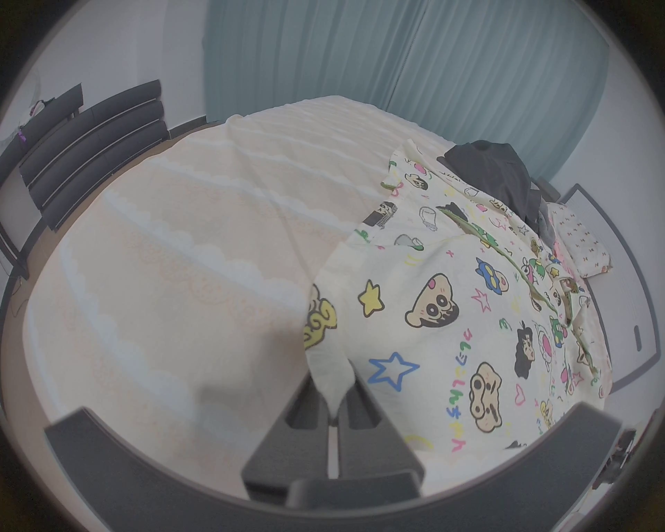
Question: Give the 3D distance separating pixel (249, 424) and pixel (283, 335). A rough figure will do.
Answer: 48 millimetres

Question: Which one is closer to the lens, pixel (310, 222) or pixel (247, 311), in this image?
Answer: pixel (247, 311)

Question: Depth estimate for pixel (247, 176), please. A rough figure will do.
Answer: 164 millimetres

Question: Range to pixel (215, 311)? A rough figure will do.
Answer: 88 millimetres

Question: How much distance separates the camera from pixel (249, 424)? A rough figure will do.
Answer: 62 millimetres

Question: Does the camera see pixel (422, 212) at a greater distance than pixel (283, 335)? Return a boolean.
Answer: true

